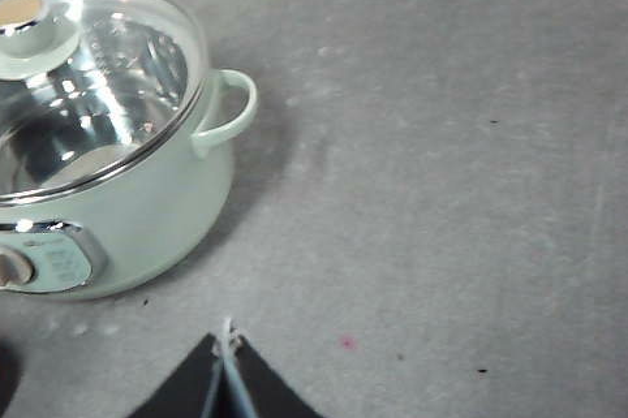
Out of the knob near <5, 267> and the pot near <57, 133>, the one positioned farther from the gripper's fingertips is the pot.
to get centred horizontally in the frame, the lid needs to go right.
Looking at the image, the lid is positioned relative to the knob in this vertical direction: up.
